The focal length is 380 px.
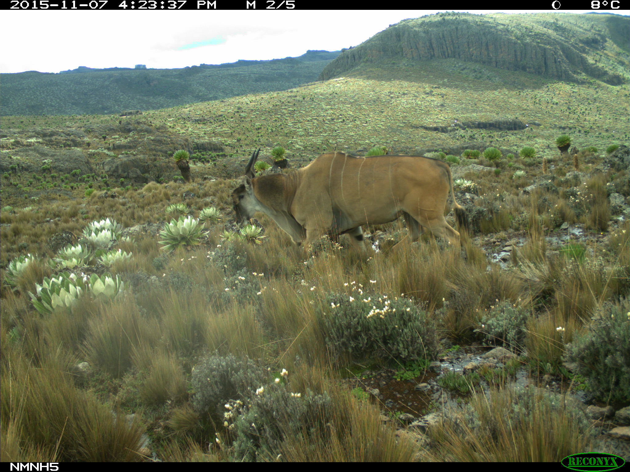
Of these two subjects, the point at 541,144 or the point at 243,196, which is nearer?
the point at 243,196

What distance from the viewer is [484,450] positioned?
174 centimetres

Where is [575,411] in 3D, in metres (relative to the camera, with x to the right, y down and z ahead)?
(1.31, 0.89, 1.92)

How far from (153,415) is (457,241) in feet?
15.3

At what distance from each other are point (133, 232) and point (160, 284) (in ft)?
23.3

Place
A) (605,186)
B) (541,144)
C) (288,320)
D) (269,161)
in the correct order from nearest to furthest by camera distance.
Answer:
(288,320), (605,186), (269,161), (541,144)

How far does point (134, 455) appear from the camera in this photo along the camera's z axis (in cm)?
218

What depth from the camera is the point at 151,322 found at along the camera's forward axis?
3674 millimetres

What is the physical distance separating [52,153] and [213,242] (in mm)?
35569

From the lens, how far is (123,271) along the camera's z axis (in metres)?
6.35

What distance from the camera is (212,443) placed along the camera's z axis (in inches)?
86.5

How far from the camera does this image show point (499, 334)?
10.2 ft

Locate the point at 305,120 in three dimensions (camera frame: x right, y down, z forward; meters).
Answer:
(-1.63, -18.78, 61.69)

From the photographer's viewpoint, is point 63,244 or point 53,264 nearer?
point 53,264

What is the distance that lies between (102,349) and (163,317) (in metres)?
0.58

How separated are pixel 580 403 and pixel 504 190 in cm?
1183

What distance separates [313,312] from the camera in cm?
340

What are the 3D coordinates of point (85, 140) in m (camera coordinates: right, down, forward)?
(-26.33, -10.95, 43.62)

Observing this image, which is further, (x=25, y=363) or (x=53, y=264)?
(x=53, y=264)

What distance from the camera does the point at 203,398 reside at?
2510mm

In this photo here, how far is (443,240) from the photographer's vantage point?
6223 mm

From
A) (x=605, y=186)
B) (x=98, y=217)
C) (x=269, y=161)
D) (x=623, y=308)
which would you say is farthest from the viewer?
(x=269, y=161)

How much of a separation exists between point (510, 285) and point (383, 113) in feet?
213
